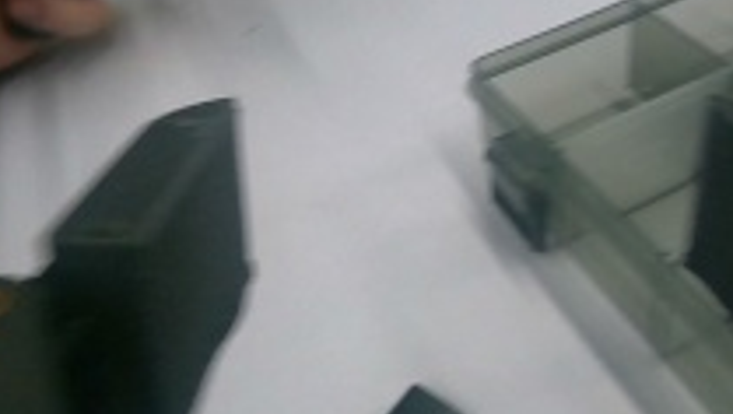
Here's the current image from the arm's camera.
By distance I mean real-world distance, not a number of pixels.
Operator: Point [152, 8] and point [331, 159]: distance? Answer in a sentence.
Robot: It's about 0.16 metres.
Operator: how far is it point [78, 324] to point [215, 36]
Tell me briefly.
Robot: Best guess: 0.30 metres.
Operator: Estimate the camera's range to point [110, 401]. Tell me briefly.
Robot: Roughly 0.08 metres.
